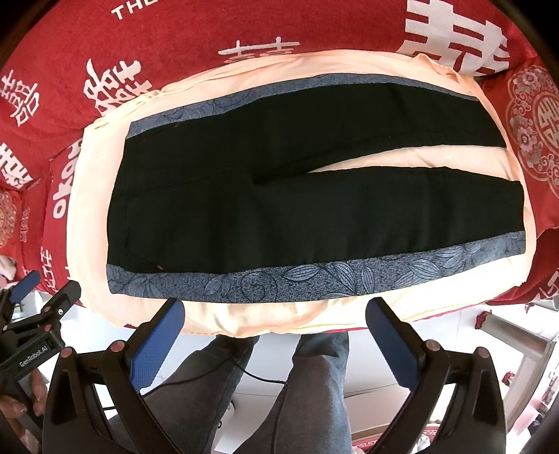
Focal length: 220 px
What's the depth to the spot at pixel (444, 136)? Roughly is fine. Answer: 26 cm
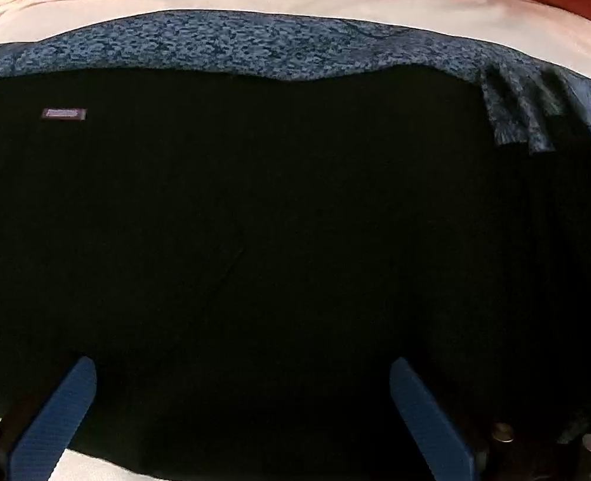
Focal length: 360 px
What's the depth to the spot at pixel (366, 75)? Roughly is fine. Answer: 15 cm
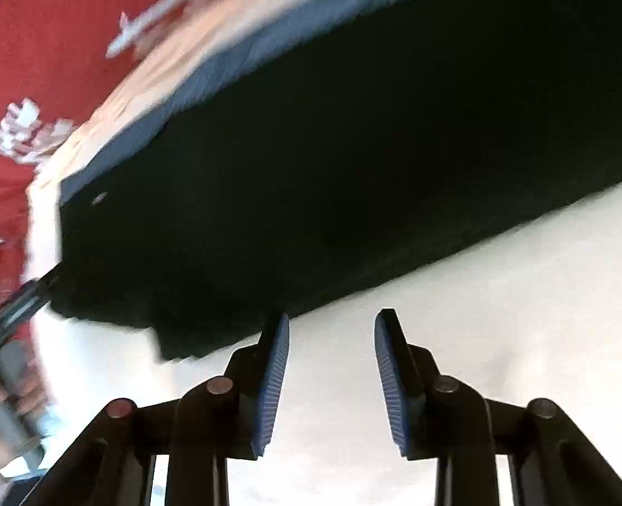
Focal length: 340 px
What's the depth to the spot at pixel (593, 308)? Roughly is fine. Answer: 10 cm
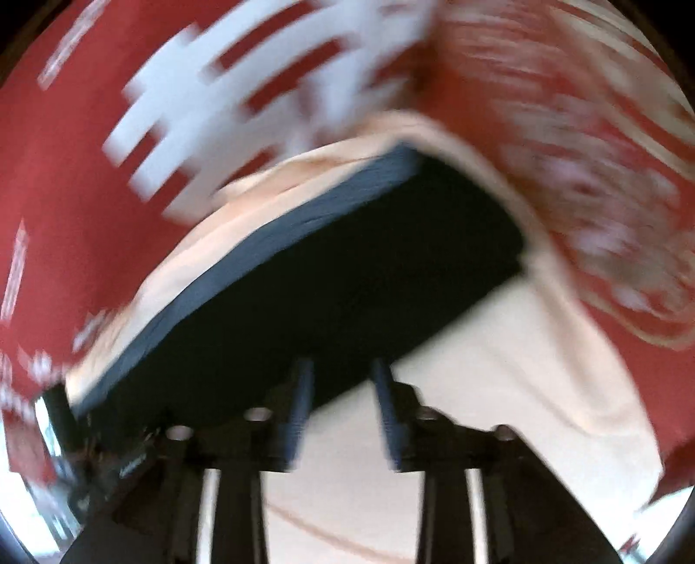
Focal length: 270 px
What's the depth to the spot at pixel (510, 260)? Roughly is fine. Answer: 16 cm
